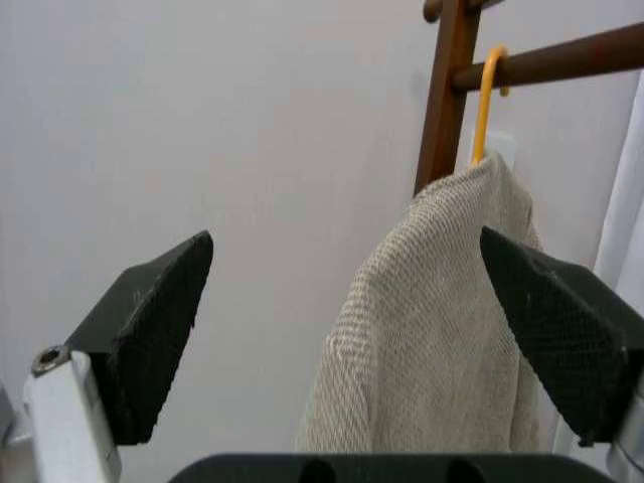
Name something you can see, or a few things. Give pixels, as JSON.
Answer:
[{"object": "yellow hook", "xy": [486, 101]}]

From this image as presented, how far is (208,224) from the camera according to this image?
527mm
